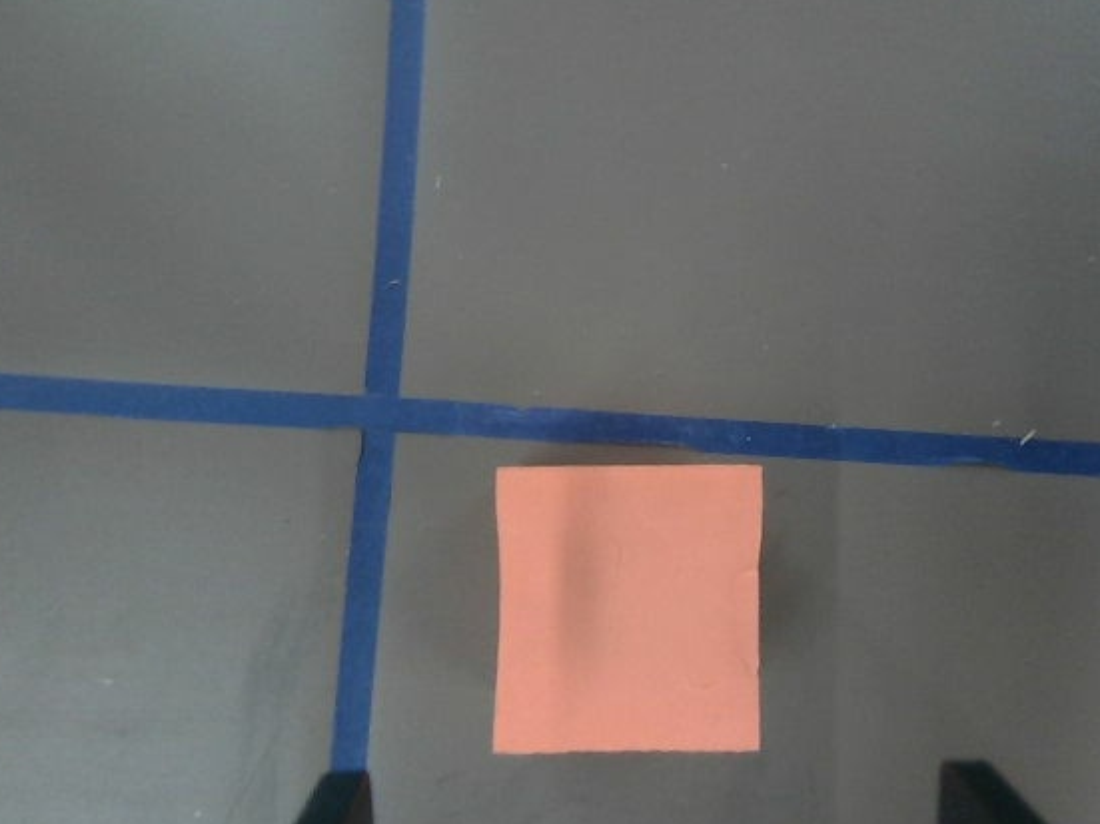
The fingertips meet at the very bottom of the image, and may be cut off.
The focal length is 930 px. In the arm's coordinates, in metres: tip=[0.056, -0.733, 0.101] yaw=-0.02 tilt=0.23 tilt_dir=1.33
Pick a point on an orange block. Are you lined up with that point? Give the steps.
Orange block: at (627, 641)
Spot straight below the gripper: (630, 743)
Offset right in the picture ≈ 0.000 m
Offset up in the picture ≈ 0.022 m
Picture right, in the arm's axes = (cos(yaw), sin(yaw)) = (cos(-0.02), sin(-0.02)) = (1.000, -0.020)
Picture up, in the arm's axes = (-sin(yaw), cos(yaw)) = (0.020, 1.000)
Move = offset right × picture right + offset up × picture up = 0.000 × (1.000, -0.020) + 0.022 × (0.020, 1.000) = (0.000, 0.022) m
Goal = tip + move = (0.056, -0.733) + (0.000, 0.022) = (0.056, -0.711) m
Length of the move = √(0.000² + 0.022²) = 0.022 m
Lined up (within 0.02 m)? 0.022 ≥ 0.02, so no
